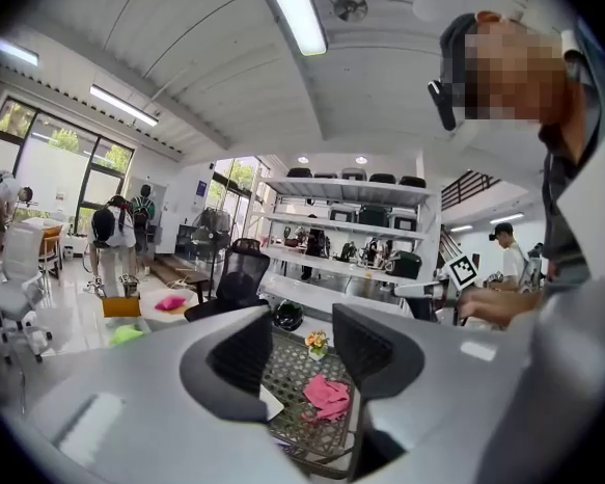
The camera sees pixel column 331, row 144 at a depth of 207 centimetres.
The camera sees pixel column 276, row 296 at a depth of 197 centimetres.
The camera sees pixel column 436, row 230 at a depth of 116 centimetres.
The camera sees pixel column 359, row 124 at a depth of 172 centimetres.
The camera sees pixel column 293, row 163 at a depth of 691 centimetres.
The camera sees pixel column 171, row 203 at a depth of 310 centimetres.
